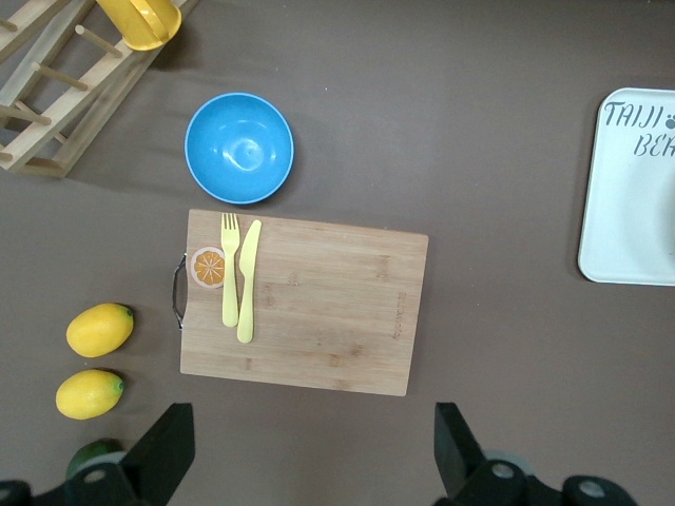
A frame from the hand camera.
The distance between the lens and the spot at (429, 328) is 59.3 cm.
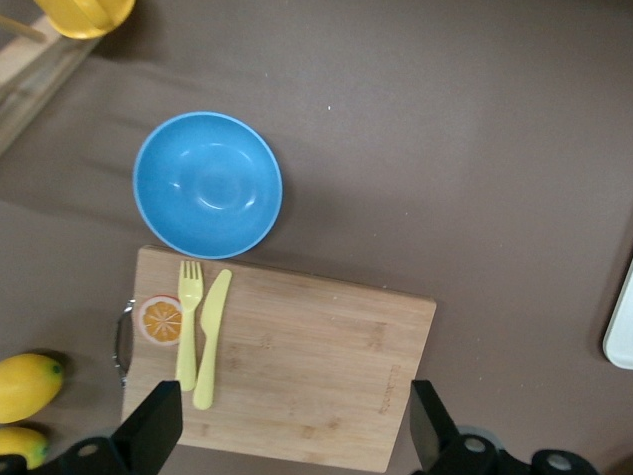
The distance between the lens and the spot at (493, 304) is 44.9 cm.
